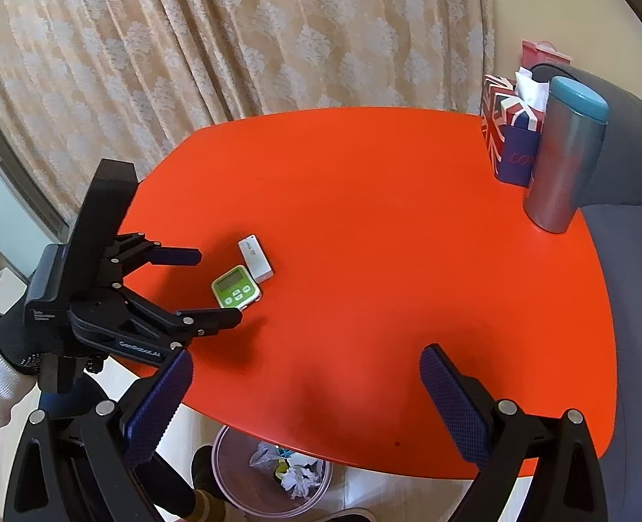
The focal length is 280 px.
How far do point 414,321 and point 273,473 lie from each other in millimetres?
506

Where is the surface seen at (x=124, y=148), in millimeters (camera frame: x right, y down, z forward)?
(-1050, -623, 1151)

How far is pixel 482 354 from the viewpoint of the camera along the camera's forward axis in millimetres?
179

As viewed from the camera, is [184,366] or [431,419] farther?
[431,419]

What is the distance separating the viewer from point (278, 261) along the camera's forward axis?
27.3 cm

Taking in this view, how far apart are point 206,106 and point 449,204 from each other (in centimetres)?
116.7

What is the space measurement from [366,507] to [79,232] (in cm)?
67.8

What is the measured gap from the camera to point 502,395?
0.15m

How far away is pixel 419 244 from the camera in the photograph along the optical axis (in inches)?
10.01

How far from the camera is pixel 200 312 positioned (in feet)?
0.59

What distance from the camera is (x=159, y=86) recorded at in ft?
2.98

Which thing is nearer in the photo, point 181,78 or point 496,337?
point 496,337

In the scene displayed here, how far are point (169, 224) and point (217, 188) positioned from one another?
89 millimetres

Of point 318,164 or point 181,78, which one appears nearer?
point 318,164

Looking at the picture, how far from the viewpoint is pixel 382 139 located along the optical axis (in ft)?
1.26

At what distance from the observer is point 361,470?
48.6 cm

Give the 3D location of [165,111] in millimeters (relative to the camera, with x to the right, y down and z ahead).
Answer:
(-695, -695, 999)

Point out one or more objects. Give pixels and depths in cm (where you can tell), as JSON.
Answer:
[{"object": "clear bin", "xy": [271, 472]}, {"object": "timer", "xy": [236, 291], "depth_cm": 25.0}]
